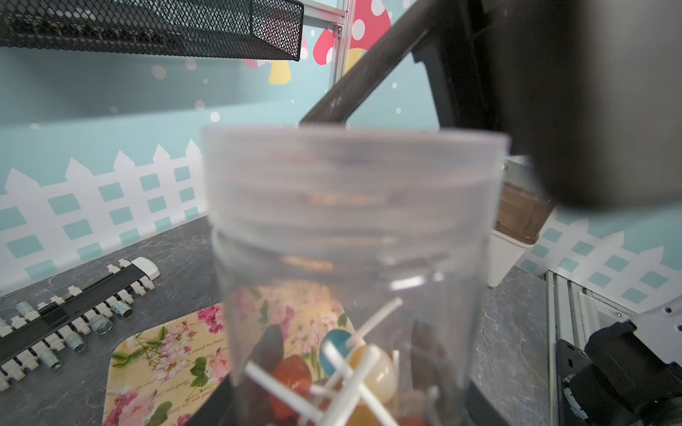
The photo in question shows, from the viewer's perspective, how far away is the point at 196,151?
21.11 inches

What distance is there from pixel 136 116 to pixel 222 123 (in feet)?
0.527

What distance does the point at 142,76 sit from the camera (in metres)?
0.416

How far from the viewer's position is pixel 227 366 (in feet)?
1.051

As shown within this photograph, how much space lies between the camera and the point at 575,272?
0.573 m

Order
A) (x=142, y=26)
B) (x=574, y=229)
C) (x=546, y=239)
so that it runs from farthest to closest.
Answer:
(x=546, y=239), (x=574, y=229), (x=142, y=26)

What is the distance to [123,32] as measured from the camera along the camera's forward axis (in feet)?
0.846

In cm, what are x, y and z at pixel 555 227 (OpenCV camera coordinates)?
(50.3, 4.7, 56.8)

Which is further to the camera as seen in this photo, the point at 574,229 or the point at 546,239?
the point at 546,239

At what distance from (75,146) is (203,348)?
1.207 ft

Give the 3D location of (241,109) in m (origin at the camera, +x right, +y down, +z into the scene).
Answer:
(-0.251, -0.221, 0.581)

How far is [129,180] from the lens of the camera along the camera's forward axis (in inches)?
18.00

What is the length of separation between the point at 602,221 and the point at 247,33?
82.4 centimetres

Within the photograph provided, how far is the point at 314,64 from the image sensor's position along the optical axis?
0.703 m

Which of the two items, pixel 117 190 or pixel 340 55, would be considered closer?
pixel 117 190

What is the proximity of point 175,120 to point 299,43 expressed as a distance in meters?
0.288

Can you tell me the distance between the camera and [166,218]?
1.764 feet

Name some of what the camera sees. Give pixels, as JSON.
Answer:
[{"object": "clear plastic jar", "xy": [350, 258]}, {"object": "translucent lid", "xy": [354, 165]}]
